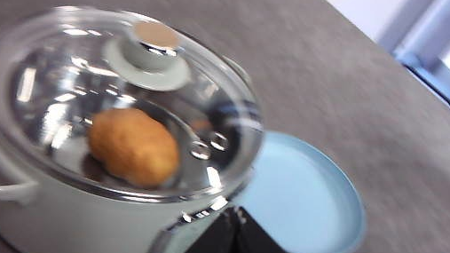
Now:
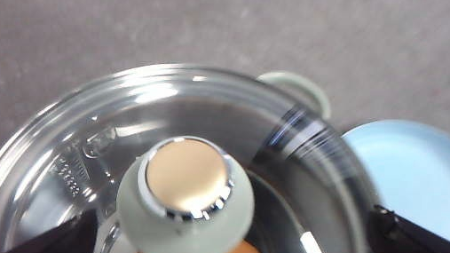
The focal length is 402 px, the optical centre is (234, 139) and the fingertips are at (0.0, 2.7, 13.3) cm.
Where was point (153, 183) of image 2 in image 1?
[137, 31]
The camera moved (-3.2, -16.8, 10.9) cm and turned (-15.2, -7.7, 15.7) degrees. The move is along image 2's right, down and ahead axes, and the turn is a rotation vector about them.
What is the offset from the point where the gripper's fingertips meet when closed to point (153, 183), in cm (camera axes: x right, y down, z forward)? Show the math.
Same point in image 1: (137, 31)
Lens distortion: small
Corrected for the turn = (137, 31) rotated by (15.2, 7.7, -15.7) degrees = (143, -62)
Shift in y = -62 - 183 = -245 px
Pixels from centre = -62 - 139 = -201 px
Depth = (focal length × move down - pixels from centre × move ahead) / shift = (402 × (-16.8) - (-201) × 10.9) / (-245) = (-6753.6 - (-2190.9)) / (-245) = -4562.7 / (-245) = 18.6 cm
Right of the camera = (x - centre x) × depth / focal length = (153 - 234) × 18.6 / 402 = -3.7 cm
Down from the camera = (y - centre y) × depth / focal length = (183 - 139) × 18.6 / 402 = 2.0 cm
Offset = (right, down, depth) - fingertips = (-3.7, 2.0, 18.6) - (0.0, 2.7, 13.3) = (-3.7, -0.7, 5.3) cm
Is that point where the fingertips would close? no
